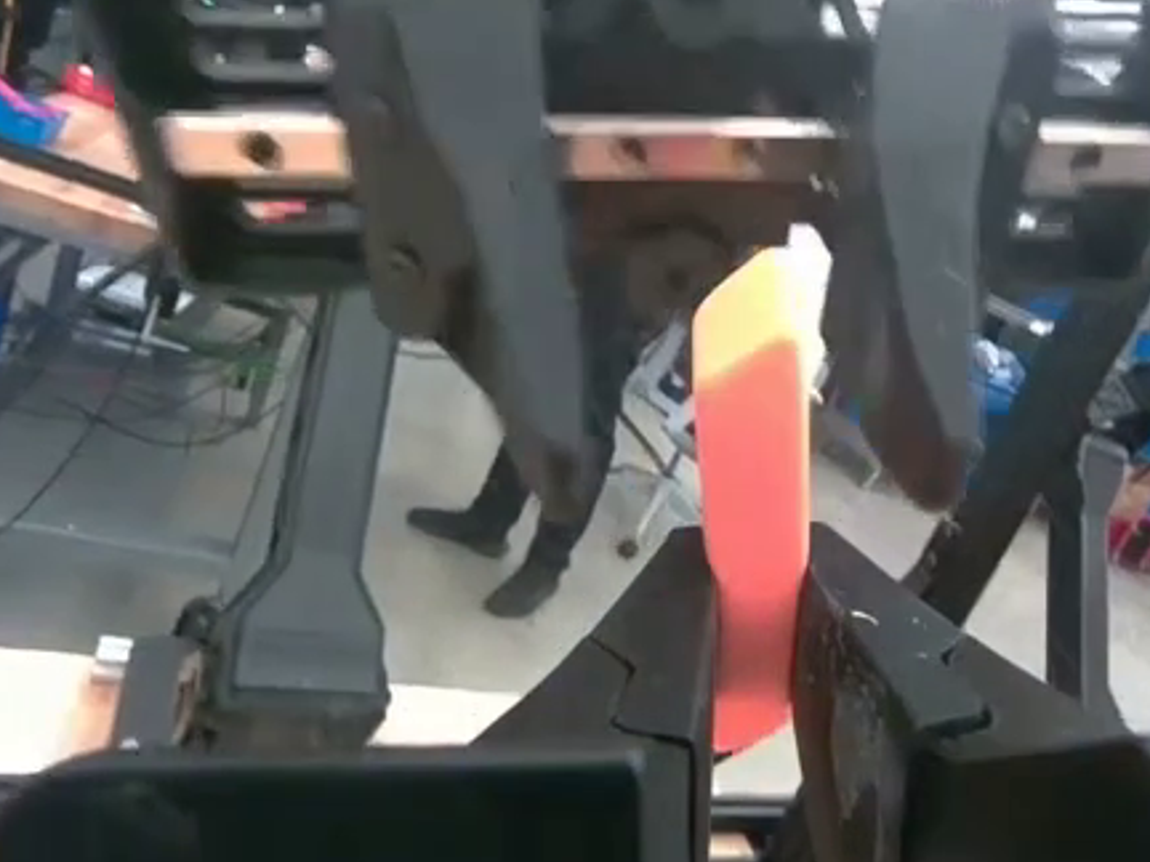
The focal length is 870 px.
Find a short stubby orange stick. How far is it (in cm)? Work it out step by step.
Pixel: (754, 323)
Edge pixels: (704, 500), (807, 500)
Size in the image = 807 - 704 = 103 px
Real size: about 1.1 cm
Distance from the camera = focal length * real size / size in the image = 870 * 1.1 / 103 = 9.3 cm
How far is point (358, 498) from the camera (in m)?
0.421
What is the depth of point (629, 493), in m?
3.225
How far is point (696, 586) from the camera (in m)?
0.088
